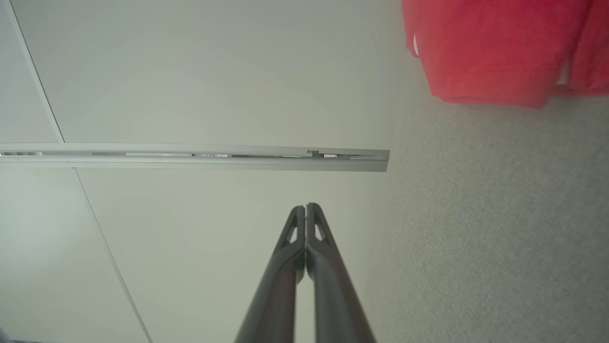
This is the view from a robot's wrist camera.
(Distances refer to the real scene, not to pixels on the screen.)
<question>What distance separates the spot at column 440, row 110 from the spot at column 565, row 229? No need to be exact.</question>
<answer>In the real scene, the spot at column 440, row 110 and the spot at column 565, row 229 are separated by 16 cm, point to point.</answer>
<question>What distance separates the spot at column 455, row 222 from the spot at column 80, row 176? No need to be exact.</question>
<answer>In the real scene, the spot at column 455, row 222 and the spot at column 80, row 176 are separated by 86 cm, point to point.</answer>
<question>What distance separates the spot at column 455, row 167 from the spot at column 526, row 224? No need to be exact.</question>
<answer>In the real scene, the spot at column 455, row 167 and the spot at column 526, row 224 are separated by 8 cm, point to point.</answer>
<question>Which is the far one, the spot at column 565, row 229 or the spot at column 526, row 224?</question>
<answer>Between the spot at column 565, row 229 and the spot at column 526, row 224, the more distant from the lens is the spot at column 526, row 224.</answer>
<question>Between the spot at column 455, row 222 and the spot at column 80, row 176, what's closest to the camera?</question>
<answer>Looking at the spot at column 455, row 222 and the spot at column 80, row 176, the camera sits closer to the spot at column 455, row 222.</answer>
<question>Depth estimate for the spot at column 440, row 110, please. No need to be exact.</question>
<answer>By my estimate, the spot at column 440, row 110 is 25 cm from the camera.</answer>
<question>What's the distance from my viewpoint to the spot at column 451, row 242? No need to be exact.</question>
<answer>From the viewpoint of this photo, the spot at column 451, row 242 is 22 cm away.</answer>
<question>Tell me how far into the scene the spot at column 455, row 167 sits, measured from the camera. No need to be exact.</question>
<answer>The spot at column 455, row 167 lies at roughly 22 cm from the camera.</answer>
